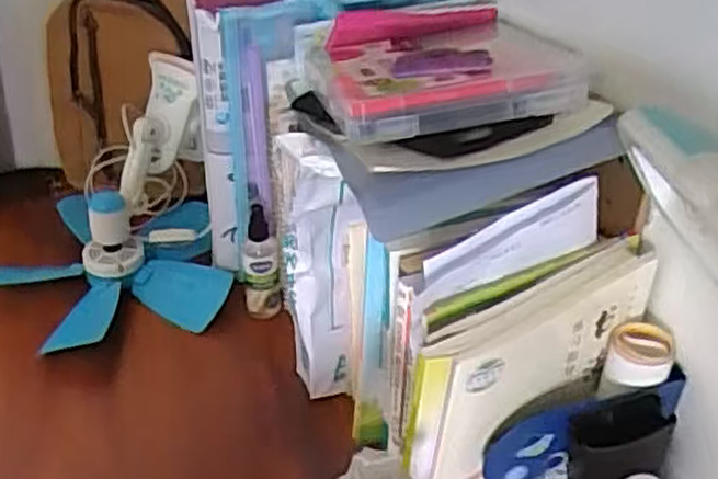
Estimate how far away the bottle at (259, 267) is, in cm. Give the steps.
Edge pixels: (255, 202), (264, 319)
Actual size ≈ 13.0 cm
Size in the image = sqrt((264 - 255)^2 + (319 - 202)^2) = 117 px
Focal length ≈ 820 px
Distance = focal length * actual size / size in the image = 820 * 13.0 / 117 = 91.1 cm
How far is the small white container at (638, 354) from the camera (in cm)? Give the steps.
Edge pixels: (604, 361), (674, 361)
Actual size ≈ 5.1 cm
Size in the image = 674 - 604 = 70 px
Distance = focal length * actual size / size in the image = 820 * 5.1 / 70 = 59.7 cm
